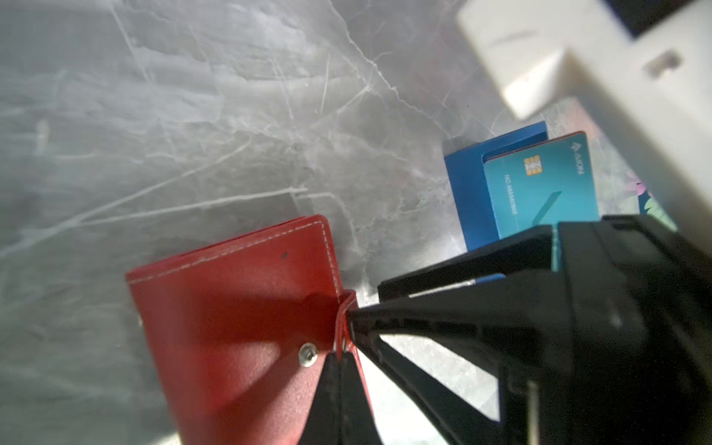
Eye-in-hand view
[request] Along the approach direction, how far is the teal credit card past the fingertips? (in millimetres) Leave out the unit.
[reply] 93
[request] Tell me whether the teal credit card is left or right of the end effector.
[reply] right
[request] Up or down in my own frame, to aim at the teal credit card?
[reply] up
